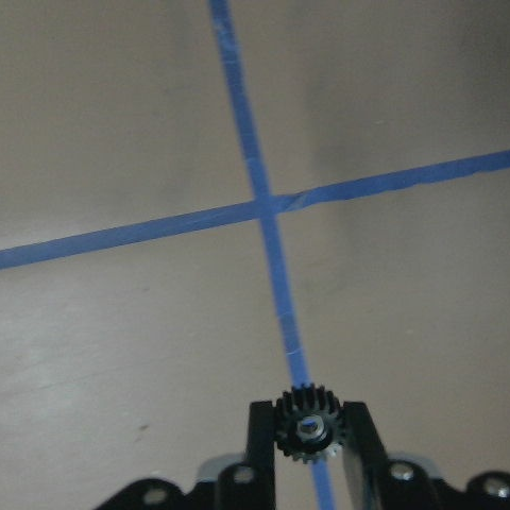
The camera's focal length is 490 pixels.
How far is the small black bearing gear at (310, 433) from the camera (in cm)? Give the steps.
Actual span ≈ 2.1 cm
Endpoints: (304, 385), (314, 461)
Span in pixels = √((314 - 304)² + (461 - 385)²) = 77 px
Distance = focal length × actual span / span in pixels = 490 × 2.1 / 77 = 13.4 cm
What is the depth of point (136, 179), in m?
0.260
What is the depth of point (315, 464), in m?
0.295
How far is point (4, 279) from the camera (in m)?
0.262
